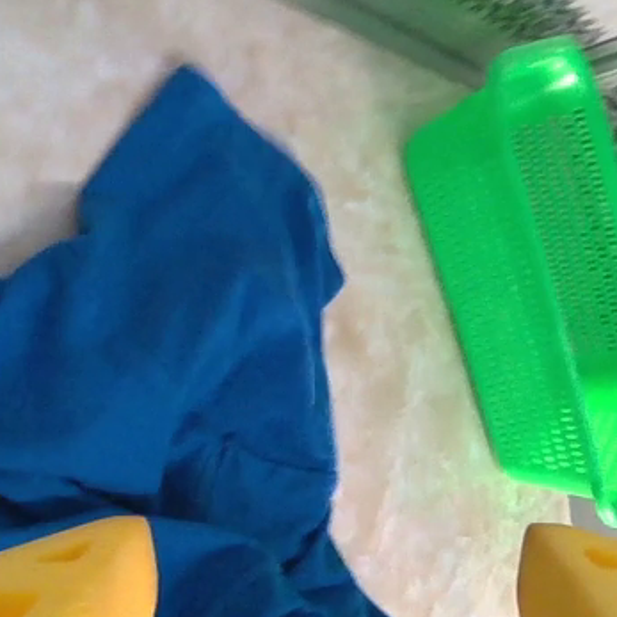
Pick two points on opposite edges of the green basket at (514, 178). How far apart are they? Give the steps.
Actual span ≈ 33.6 cm
Edge pixels: (488, 80), (615, 525)
Span in pixels = √((615 − 488)² + (525 − 80)²) = 463 px
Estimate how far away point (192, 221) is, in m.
0.341
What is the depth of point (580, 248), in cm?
69.5
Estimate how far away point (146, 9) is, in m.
0.356
